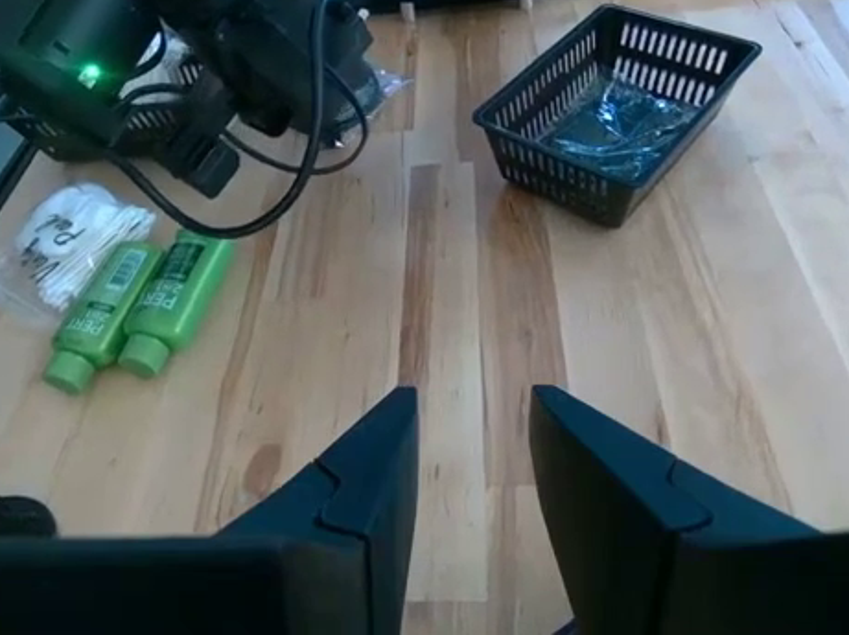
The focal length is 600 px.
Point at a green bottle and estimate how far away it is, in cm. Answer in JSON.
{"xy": [89, 339], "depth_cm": 32.9}
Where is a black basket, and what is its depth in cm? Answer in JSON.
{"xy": [682, 61], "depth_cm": 39.9}
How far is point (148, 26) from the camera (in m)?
0.272
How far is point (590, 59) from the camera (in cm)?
42.0
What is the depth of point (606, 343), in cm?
31.4
